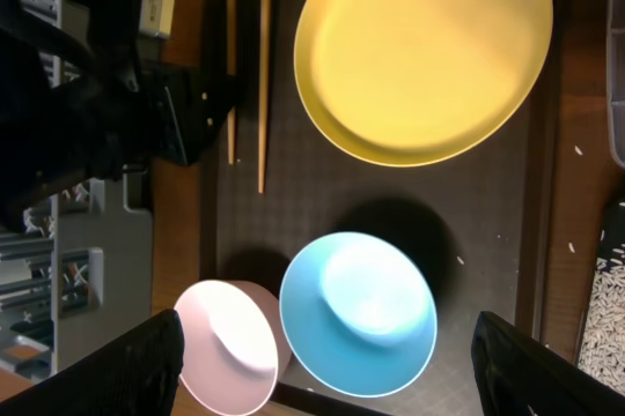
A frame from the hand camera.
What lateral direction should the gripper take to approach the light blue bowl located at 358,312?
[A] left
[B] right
B
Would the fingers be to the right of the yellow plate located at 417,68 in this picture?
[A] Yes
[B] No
B
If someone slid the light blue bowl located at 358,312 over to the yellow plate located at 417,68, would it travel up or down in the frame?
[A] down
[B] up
B
